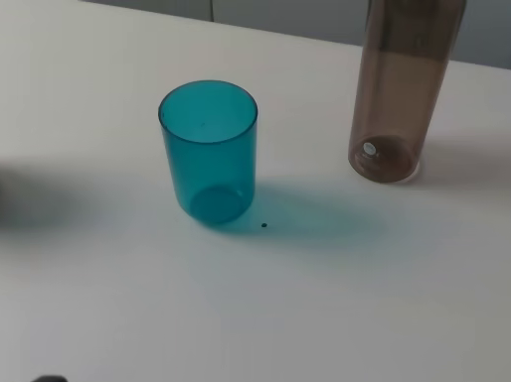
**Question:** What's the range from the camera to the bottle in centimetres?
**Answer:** 44.6 cm

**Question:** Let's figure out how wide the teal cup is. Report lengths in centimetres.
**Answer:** 6.4 cm

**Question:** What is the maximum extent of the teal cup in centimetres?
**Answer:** 11.1 cm

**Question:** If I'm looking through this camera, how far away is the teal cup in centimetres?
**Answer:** 41.2 cm

